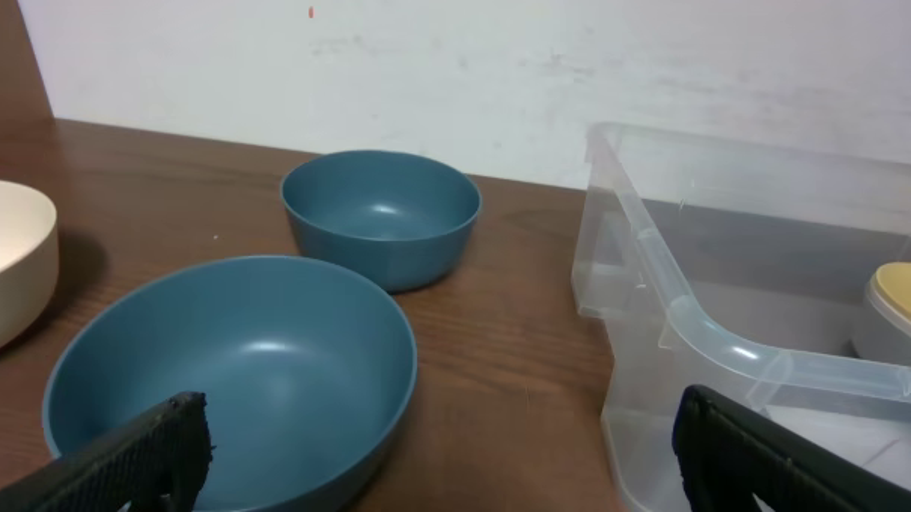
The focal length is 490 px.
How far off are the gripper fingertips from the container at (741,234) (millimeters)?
Around 423 millimeters
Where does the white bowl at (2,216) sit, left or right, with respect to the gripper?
Left
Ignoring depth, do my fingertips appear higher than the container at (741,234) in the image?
No
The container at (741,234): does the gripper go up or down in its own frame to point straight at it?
Down
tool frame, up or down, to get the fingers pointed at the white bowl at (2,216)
Down
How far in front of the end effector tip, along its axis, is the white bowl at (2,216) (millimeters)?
Around 248 millimeters
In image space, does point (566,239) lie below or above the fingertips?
Above
